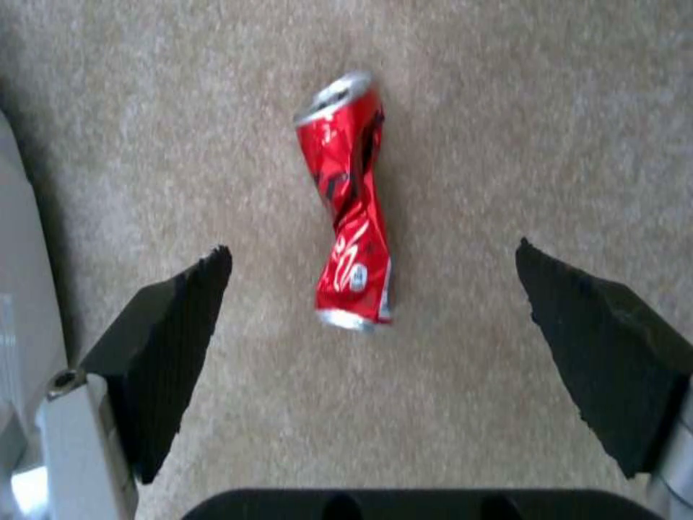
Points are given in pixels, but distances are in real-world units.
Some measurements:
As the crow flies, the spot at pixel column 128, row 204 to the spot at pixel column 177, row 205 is 4.9 centimetres.
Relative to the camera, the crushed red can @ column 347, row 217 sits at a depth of 22.7 centimetres.
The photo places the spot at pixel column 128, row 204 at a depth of 30.3 centimetres.
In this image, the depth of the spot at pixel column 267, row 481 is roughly 33.1 centimetres.
